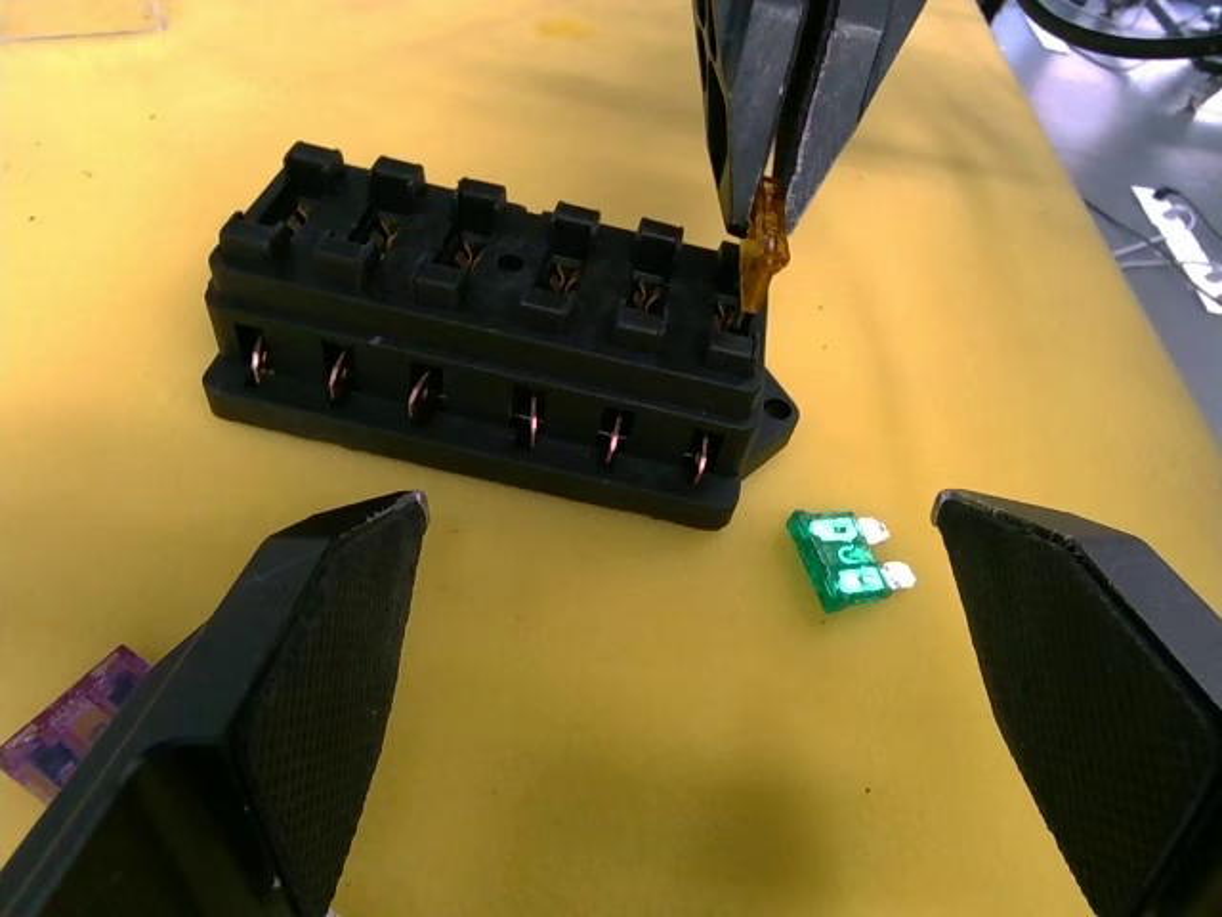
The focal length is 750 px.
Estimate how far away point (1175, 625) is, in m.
0.064
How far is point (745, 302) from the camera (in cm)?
12.3
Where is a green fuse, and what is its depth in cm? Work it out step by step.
Pixel: (846, 574)
Endpoints: (833, 513), (871, 600)
Span in the image = √((871 − 833)² + (600 − 513)²) = 95 px
Physical span ≈ 1.7 cm
Depth = focal length × physical span ÷ span in the image = 750 × 1.7 ÷ 95 = 13.4 cm
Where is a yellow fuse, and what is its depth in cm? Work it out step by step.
Pixel: (766, 247)
Endpoints: (765, 178), (765, 302)
Span in the image = 302 − 178 = 124 px
Physical span ≈ 2.0 cm
Depth = focal length × physical span ÷ span in the image = 750 × 2.0 ÷ 124 = 12.1 cm
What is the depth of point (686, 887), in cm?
9.4
